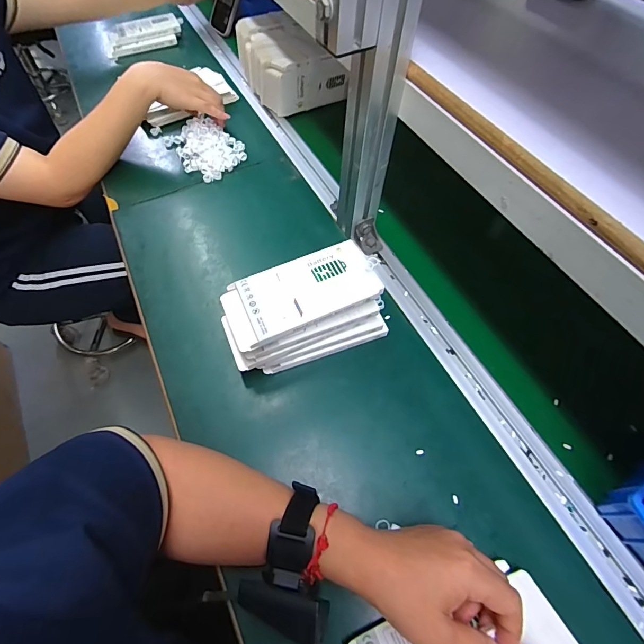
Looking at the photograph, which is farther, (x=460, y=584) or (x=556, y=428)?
(x=556, y=428)

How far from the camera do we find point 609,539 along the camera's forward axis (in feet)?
1.24

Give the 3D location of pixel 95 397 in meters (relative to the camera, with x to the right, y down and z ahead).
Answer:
(-0.702, 0.229, 1.124)

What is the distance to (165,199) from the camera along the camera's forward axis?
555mm

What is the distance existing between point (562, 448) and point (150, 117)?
768 millimetres

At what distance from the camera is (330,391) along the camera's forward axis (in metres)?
0.44

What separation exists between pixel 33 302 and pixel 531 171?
2.941 ft

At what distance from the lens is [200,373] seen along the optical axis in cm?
42.3

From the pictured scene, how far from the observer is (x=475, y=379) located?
1.467 ft

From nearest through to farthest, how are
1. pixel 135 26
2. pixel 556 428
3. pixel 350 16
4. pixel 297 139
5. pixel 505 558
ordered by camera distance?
1. pixel 350 16
2. pixel 505 558
3. pixel 556 428
4. pixel 297 139
5. pixel 135 26

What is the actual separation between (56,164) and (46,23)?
0.40 meters

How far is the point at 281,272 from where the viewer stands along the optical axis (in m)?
0.40

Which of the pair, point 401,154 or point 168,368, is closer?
point 168,368

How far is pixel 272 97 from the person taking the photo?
632mm

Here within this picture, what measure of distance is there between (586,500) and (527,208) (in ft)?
0.92

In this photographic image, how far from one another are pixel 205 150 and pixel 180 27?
42.7 cm

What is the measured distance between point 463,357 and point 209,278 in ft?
1.08

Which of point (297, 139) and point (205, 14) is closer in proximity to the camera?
point (297, 139)

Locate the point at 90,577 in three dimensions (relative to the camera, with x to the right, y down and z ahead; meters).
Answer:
(-0.102, 0.111, 0.166)

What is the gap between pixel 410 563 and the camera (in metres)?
0.29

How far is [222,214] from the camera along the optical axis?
0.54 metres

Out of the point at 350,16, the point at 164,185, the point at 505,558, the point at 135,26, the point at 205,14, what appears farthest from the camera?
the point at 205,14

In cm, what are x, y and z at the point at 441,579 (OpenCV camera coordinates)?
(8.1, 17.7, 28.2)
